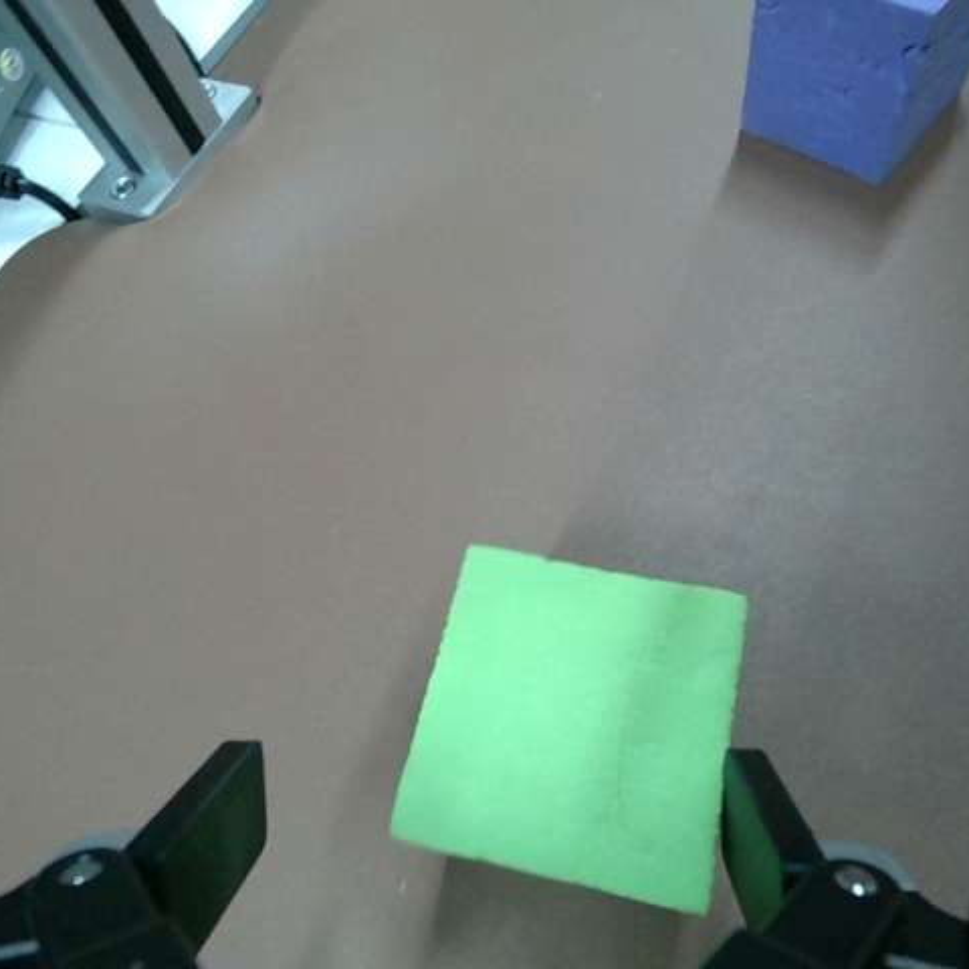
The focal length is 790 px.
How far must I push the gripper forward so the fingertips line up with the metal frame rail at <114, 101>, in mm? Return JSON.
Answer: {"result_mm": 146}
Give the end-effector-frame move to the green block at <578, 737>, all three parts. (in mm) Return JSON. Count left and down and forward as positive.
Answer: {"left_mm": -17, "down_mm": -17, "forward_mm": -13}
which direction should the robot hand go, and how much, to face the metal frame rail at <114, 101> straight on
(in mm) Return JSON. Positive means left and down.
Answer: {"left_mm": 152, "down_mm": -198}
